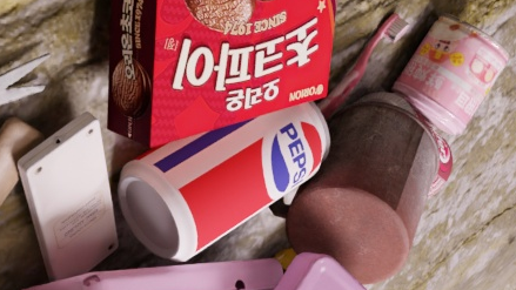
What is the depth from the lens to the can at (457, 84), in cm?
86.1
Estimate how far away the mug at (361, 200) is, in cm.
77.0
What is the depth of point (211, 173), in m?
0.66
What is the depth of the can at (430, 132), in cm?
86.5
